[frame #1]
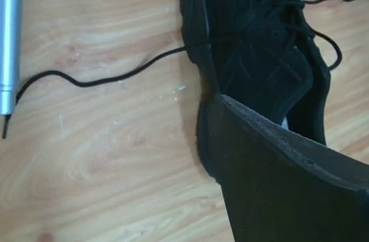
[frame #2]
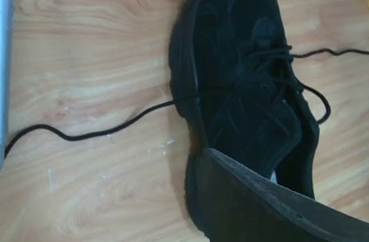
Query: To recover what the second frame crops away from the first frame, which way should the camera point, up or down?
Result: Down
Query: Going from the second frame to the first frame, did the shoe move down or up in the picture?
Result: Up
